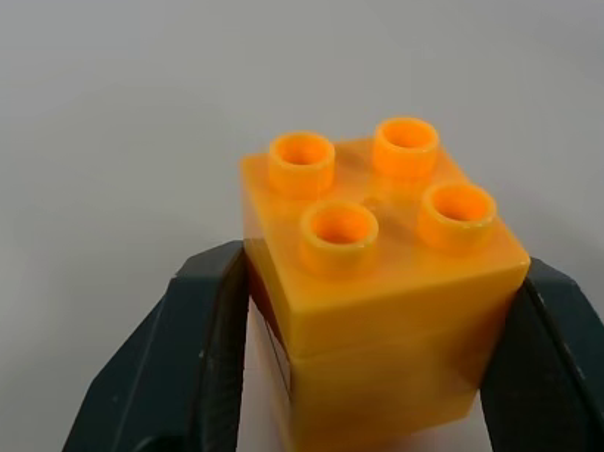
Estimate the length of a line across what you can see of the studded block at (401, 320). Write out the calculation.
Real span ≈ 4.7 cm
Edges: (363, 138), (424, 428)
Span in the image = √((424 − 363)² + (428 − 138)²) = 296 px
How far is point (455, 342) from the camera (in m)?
0.080
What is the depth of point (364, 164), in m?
0.091
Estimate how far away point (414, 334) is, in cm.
7.6
